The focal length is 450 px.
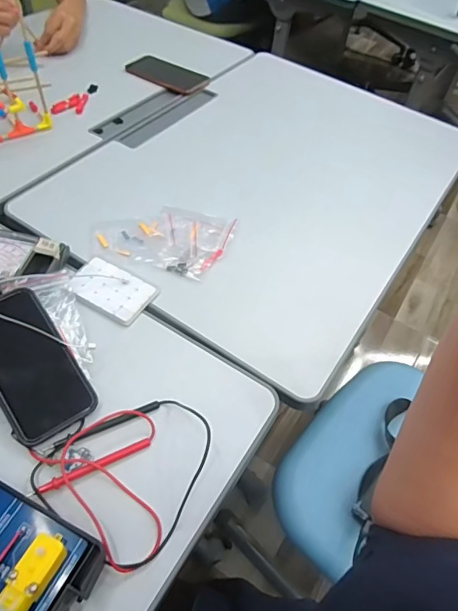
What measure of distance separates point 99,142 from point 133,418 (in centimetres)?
47.6

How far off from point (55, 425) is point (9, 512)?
87mm

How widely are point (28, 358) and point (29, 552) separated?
0.18 meters

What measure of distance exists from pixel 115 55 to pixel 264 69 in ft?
0.97

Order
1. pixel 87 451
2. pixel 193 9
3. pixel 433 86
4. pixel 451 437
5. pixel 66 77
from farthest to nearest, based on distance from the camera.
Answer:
pixel 193 9
pixel 433 86
pixel 66 77
pixel 87 451
pixel 451 437

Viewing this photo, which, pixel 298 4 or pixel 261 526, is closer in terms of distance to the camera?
pixel 261 526

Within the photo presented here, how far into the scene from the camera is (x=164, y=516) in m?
0.40

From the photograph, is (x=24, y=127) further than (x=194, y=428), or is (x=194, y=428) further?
(x=24, y=127)

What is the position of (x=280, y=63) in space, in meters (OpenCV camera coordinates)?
(0.108, -0.507, 0.943)

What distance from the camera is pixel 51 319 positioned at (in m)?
0.47

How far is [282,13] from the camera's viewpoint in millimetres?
1360

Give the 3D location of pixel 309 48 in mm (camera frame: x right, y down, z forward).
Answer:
(334, -1070, 1875)

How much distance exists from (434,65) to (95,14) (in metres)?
0.91

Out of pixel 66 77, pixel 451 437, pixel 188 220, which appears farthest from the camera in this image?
pixel 66 77

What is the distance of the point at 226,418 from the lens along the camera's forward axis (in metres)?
0.47

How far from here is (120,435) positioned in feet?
1.45

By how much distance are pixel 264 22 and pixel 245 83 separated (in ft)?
3.43

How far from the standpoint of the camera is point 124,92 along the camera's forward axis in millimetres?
817

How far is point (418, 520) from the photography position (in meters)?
0.30

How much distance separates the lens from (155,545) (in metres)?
0.38

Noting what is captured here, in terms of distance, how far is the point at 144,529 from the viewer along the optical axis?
0.39 m

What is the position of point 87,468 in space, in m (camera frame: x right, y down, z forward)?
(-0.130, 0.149, 0.412)

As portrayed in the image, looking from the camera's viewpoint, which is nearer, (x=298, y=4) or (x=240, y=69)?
(x=240, y=69)
